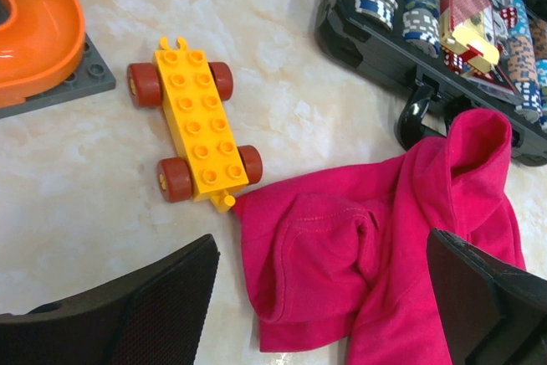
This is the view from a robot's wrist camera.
Looking down the gripper's axis, how far ahead of the tips is the yellow toy car @ x=195, y=117 in millimetres? Number only.
95
How far must the arm move sideways so the gripper is aligned with the yellow toy car @ x=195, y=117 in millimetres? Number only. Positive means right.
-80
